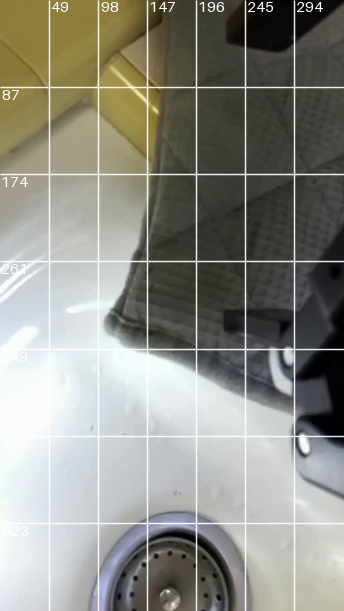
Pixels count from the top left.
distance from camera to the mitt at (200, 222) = 17 cm
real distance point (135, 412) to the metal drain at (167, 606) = 14 cm
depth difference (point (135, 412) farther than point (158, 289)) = 19 cm
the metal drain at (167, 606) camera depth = 36 cm
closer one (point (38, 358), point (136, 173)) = Point (136, 173)
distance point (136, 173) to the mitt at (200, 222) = 7 cm
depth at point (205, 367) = 16 cm
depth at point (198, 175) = 17 cm
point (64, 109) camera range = 22 cm
